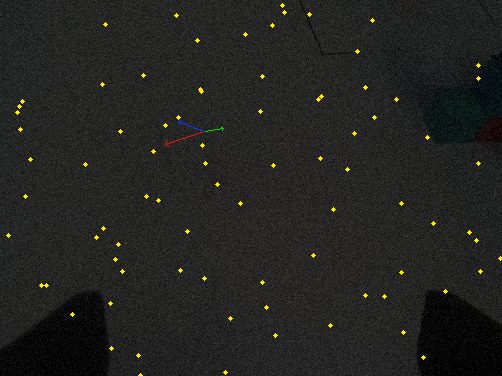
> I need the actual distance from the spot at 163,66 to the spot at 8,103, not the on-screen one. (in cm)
about 15.4 cm
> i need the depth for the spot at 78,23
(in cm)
about 53.1 cm
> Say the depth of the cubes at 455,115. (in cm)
about 45.3 cm
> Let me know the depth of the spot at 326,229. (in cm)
about 40.7 cm
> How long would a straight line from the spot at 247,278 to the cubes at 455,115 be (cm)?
about 25.3 cm
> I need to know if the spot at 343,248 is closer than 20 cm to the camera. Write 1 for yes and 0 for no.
0
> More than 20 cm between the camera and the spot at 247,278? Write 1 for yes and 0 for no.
1
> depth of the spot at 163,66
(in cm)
about 50.6 cm
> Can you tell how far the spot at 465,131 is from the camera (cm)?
about 47.0 cm
